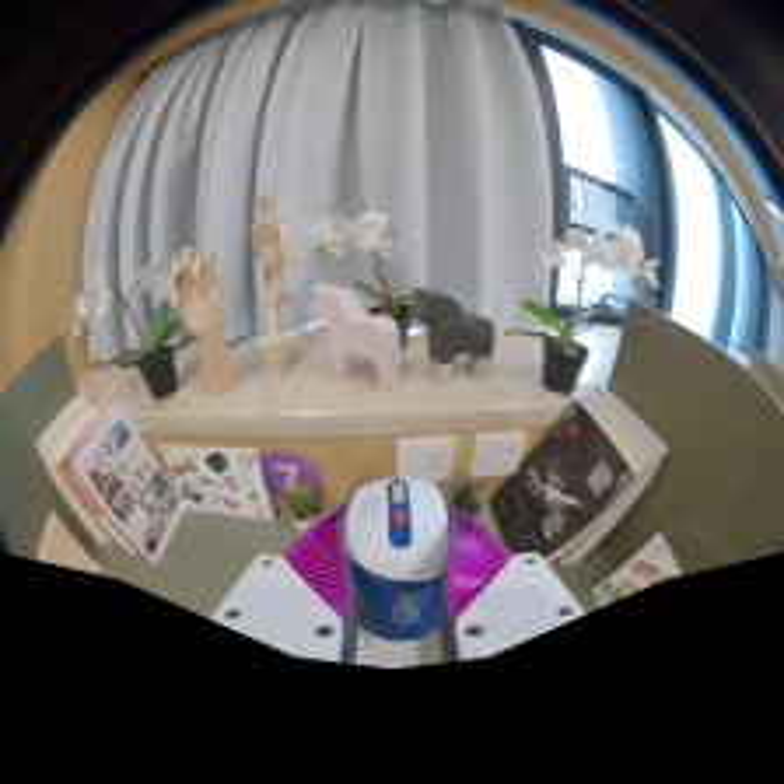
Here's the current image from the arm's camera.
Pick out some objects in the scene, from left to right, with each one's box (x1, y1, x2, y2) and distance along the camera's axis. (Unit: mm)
1. white potted orchid: [70, 266, 182, 399], 415 mm
2. white illustrated book: [161, 444, 273, 518], 459 mm
3. wooden hand model: [168, 248, 238, 396], 376 mm
4. wooden mannequin figure: [252, 189, 301, 368], 459 mm
5. small green potted plant: [287, 483, 326, 532], 437 mm
6. pink horse figurine: [312, 284, 402, 388], 448 mm
7. white potted orchid: [312, 210, 413, 346], 438 mm
8. white wall socket: [396, 438, 455, 483], 455 mm
9. black horse figurine: [410, 287, 494, 382], 449 mm
10. small green potted plant: [448, 476, 483, 518], 441 mm
11. white wall socket: [469, 430, 528, 476], 463 mm
12. black hardcover book: [490, 402, 634, 560], 370 mm
13. white potted orchid: [508, 224, 662, 392], 427 mm

